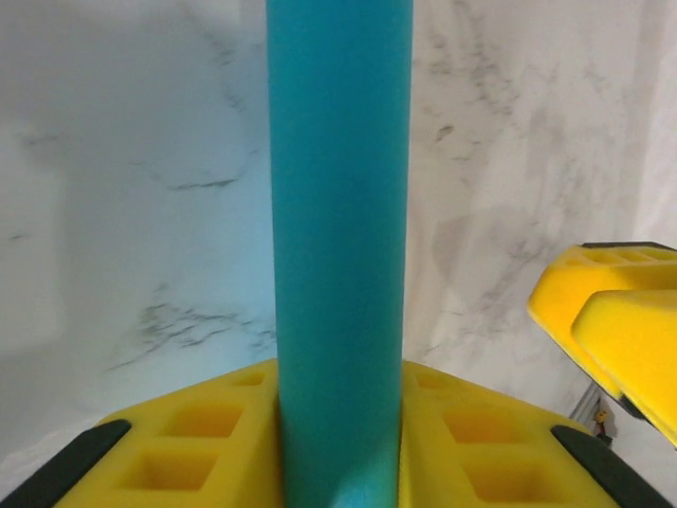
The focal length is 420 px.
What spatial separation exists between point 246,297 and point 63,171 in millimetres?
57

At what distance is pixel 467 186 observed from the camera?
0.697 ft

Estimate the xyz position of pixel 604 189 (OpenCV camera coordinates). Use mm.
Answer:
(287, -67, 441)

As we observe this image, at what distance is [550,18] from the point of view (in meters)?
0.262

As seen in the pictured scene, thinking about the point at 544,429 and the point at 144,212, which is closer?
the point at 544,429

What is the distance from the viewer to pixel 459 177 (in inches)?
8.08

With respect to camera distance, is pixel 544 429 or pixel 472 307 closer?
pixel 544 429

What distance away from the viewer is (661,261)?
14.2 centimetres

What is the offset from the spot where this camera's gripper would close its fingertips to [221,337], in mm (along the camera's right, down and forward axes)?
(-34, -5, 24)

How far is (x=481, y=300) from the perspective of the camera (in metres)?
0.248

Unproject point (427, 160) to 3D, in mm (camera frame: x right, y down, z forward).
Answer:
(40, -41, 183)

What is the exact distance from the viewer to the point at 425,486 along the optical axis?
5.6 centimetres

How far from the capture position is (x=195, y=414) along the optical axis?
7.0 centimetres

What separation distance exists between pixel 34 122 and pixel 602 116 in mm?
452

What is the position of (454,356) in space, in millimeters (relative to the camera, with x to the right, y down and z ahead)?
(66, 58, 231)

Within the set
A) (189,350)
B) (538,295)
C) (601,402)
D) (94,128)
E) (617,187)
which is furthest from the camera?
(601,402)

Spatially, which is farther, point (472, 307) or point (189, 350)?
point (472, 307)

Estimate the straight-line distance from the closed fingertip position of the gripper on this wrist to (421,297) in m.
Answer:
0.108

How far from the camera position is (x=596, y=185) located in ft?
1.352

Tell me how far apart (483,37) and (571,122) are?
0.167 m

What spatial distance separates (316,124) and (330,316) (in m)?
0.026

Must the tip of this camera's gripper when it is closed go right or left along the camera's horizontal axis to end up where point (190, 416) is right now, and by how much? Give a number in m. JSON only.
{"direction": "left", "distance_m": 0.026}

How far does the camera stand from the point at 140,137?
0.095m

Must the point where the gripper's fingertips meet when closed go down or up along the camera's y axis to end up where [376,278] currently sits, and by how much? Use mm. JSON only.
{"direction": "up", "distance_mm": 26}

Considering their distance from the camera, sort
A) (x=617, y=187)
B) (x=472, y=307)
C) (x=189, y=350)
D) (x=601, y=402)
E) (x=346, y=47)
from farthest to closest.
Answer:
(x=601, y=402), (x=617, y=187), (x=472, y=307), (x=189, y=350), (x=346, y=47)

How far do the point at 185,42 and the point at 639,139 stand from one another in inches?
23.55

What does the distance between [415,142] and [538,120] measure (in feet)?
0.482
